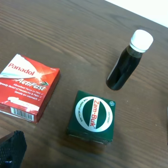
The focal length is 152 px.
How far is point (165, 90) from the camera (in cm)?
33.0
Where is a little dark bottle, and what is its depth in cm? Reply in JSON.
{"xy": [124, 67], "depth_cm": 24.5}
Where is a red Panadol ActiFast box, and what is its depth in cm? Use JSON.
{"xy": [21, 86], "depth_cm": 20.4}
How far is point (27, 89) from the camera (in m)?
0.204
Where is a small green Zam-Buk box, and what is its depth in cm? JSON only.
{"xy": [93, 116], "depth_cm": 21.3}
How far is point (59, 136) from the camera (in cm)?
20.8
